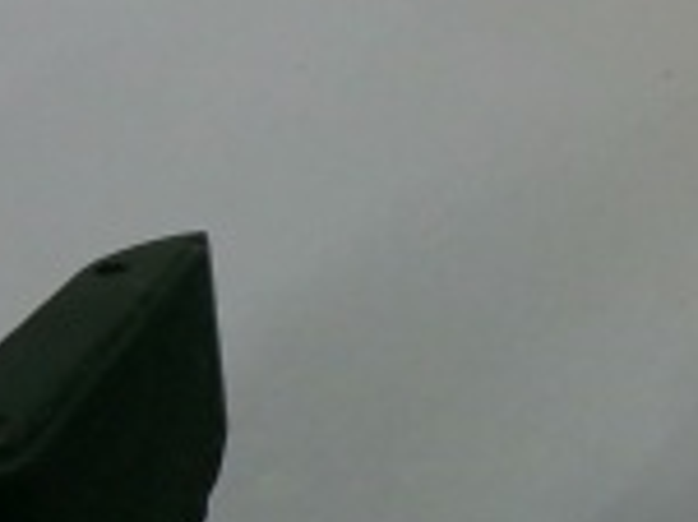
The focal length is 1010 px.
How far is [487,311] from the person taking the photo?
0.178m

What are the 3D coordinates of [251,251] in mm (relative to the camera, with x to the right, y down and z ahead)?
(-18, -2, 200)

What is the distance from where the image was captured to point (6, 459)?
0.068 metres

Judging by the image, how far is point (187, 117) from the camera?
0.226m

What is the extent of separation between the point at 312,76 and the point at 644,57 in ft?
0.239

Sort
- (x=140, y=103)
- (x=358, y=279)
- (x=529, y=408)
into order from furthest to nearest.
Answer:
(x=140, y=103), (x=358, y=279), (x=529, y=408)

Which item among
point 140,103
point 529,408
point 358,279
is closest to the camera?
point 529,408

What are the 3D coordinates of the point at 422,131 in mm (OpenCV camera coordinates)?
(16, -27, 207)

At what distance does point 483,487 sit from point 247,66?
0.378 ft

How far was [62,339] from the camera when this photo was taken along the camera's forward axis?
0.268 feet

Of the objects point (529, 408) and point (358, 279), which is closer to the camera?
point (529, 408)

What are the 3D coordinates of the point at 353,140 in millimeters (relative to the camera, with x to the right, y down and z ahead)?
(2, -25, 210)

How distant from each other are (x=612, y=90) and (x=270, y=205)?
0.073 meters

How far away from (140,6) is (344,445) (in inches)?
5.23

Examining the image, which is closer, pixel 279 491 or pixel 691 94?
pixel 279 491

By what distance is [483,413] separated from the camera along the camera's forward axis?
0.168 meters

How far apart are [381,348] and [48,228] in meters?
0.079

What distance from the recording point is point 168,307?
8.9 centimetres

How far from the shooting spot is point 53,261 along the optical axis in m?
0.211

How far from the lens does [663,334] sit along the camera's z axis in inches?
6.56

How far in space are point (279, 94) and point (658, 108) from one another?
8.2 cm

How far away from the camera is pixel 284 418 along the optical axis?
177mm
